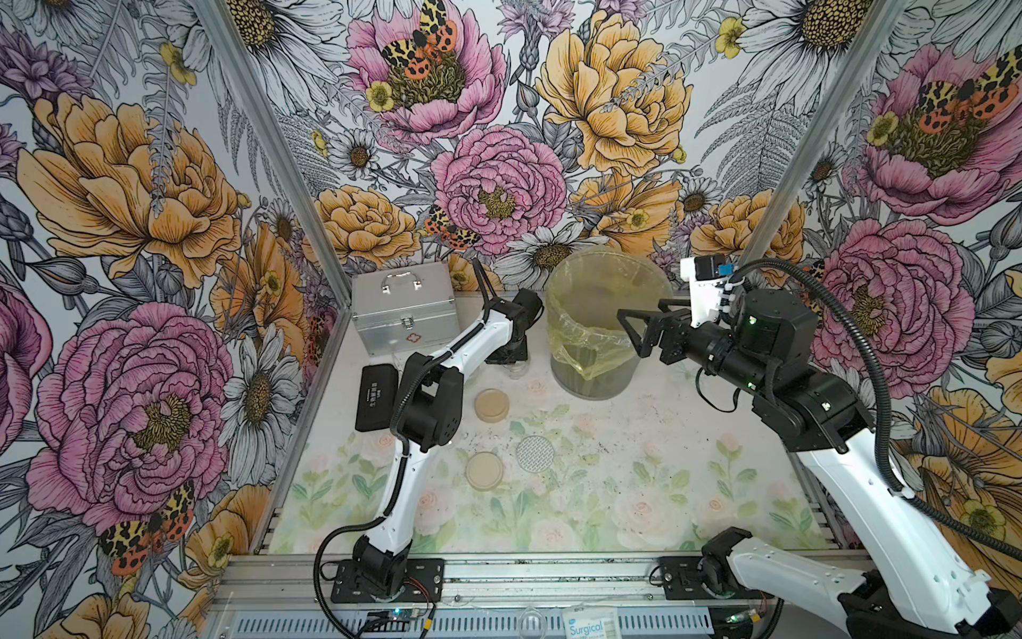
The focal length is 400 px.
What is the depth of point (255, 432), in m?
0.854
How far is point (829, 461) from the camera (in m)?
0.407
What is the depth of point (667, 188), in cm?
101.7
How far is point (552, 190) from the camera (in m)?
1.017
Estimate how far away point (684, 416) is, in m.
0.970
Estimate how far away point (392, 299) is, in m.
1.018
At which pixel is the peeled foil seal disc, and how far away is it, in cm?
(535, 453), 90.4 cm
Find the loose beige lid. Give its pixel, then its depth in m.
(491, 406), 0.987 m
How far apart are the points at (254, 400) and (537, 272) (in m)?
0.780
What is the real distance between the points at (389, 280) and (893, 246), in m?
1.058
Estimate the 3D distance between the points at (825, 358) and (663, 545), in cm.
54.6
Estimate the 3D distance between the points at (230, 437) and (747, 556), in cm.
93.0
